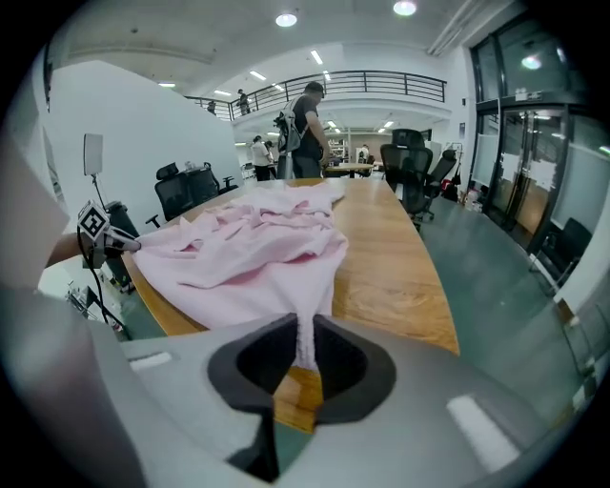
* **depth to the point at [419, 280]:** 0.18 metres
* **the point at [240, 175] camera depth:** 3.75 metres
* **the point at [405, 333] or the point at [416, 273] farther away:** the point at [416, 273]
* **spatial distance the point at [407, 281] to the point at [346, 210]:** 0.28 metres
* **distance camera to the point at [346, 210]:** 0.42 metres
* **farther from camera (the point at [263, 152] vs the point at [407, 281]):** the point at [263, 152]
